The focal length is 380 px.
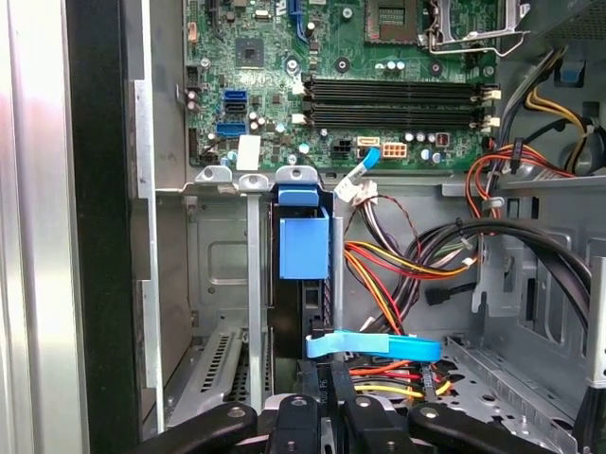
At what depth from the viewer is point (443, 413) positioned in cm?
10.4

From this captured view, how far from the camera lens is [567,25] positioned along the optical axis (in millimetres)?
246

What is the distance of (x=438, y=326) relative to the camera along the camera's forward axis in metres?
0.330

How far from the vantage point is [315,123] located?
0.287m

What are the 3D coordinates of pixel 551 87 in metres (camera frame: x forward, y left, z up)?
(0.312, -0.209, 0.122)

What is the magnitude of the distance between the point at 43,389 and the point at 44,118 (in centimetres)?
22.7

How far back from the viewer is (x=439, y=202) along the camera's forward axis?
31.5 centimetres

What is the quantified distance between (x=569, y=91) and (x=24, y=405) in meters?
0.535

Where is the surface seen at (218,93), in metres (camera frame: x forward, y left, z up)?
(0.285, 0.065, 0.106)

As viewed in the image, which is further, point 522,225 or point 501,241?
point 501,241

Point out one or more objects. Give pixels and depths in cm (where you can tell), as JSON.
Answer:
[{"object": "blue flat cable", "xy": [374, 346]}, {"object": "disk", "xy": [305, 247], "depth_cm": 15.9}]

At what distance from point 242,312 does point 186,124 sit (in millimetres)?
158

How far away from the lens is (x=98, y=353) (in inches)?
5.54

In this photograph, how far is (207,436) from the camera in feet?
0.302

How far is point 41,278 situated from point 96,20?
25.6cm

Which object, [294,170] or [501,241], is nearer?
[294,170]

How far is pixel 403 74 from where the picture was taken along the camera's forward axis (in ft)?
0.963

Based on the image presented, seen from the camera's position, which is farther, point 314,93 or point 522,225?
point 314,93
